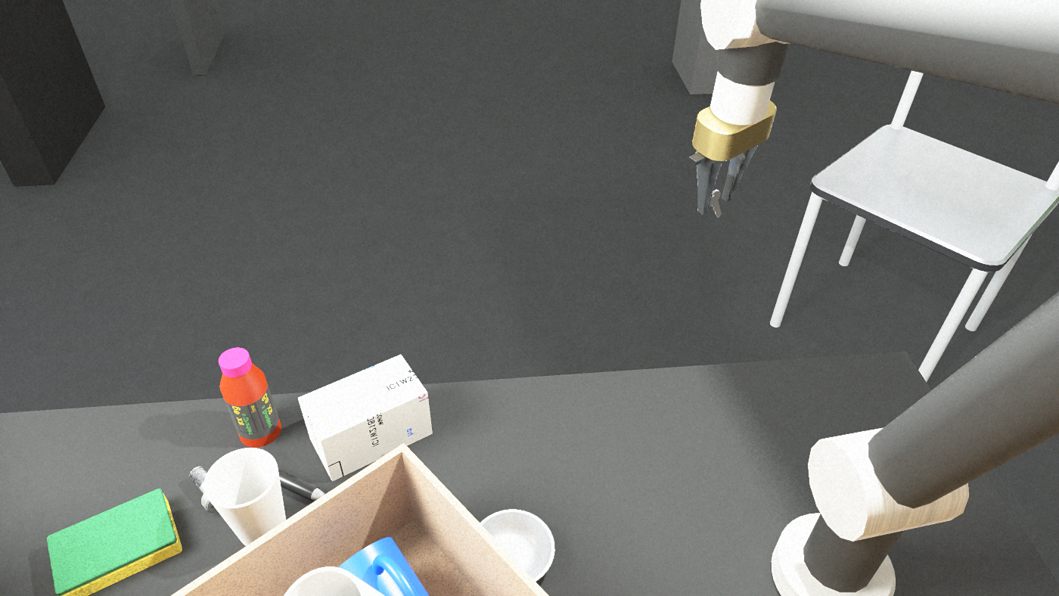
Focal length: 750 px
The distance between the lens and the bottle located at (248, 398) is 30.7 inches.
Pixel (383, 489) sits 27.5 inches from the camera.
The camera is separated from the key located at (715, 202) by 33.5 inches.
